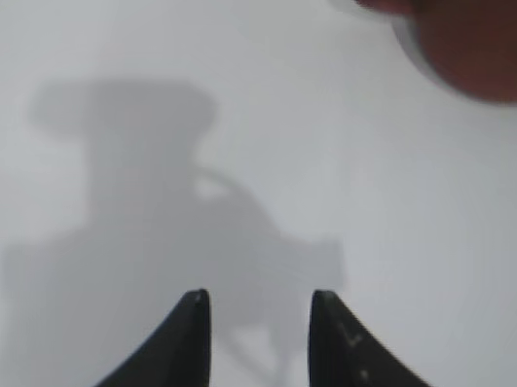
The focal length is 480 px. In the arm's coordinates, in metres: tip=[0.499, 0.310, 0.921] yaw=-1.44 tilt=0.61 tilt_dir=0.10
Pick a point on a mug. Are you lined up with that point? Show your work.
Mug: at (488, 34)
Where the gripper would land if lowered straight down: (250, 330)
Error right in the picture: about 0.094 m
Error up in the picture: about 0.118 m
Picture right, in the arm's axes = (cos(yaw), sin(yaw)) = (cos(-1.44), sin(-1.44)) = (0.130, -0.991)
Picture up, in the arm's axes = (-sin(yaw), cos(yaw)) = (0.991, 0.130)
Move = error right * picture right + error up * picture up = 0.094 * (0.130, -0.991) + 0.118 * (0.991, 0.130) = (0.129, -0.078) m
Target = tip + move = (0.499, 0.310) + (0.129, -0.078) = (0.628, 0.232) m
Distance to move = sqrt(0.129^2 + (-0.078)^2) = 0.151 m
Lined up (within 0.02 m)? 0.151 >= 0.02, so no
